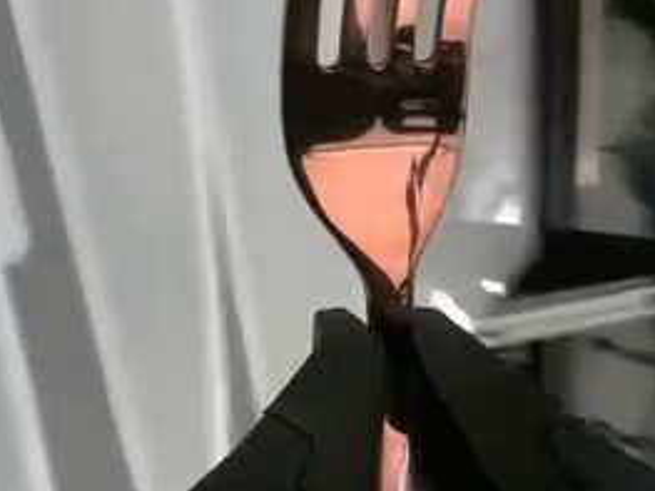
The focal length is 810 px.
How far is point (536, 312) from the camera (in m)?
0.510
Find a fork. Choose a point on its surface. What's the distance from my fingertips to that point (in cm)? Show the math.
Where the fingertips would meet: pixel (388, 353), depth: about 11.0 cm
Fork: pixel (374, 100), depth: about 10.1 cm
Forward = object depth - fingertip depth = 10.1 - 11.0 = -0.9 cm
Right of the fingertips: about -0.2 cm
Down from the fingertips: about -3.3 cm
Distance = sqrt(forward^2 + right^2 + down^2) = sqrt((-0.9)^2 + (-0.2)^2 + (-3.3)^2) = 3.4 cm
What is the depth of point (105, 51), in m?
0.215
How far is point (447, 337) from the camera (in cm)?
9.6
